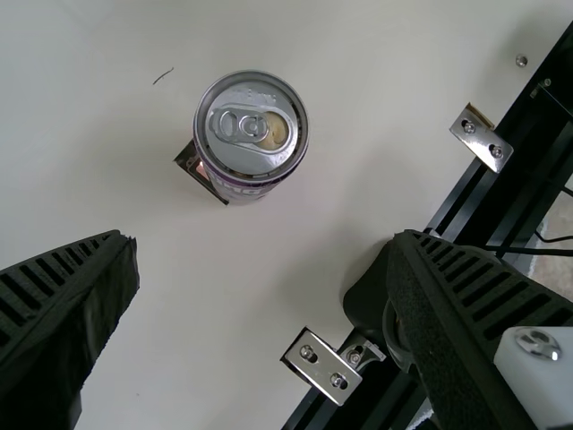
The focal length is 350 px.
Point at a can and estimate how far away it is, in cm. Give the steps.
Pixel: (252, 120)
Edge pixels: (228, 74), (274, 186)
Size in pixels = sqrt((274 - 228)^2 + (186 - 74)^2) = 121 px
Actual size: about 5.7 cm
Depth = focal length * actual size / size in pixels = 350 * 5.7 / 121 = 16.5 cm
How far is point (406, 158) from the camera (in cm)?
34.3
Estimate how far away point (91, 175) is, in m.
0.294
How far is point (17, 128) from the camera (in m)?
0.285
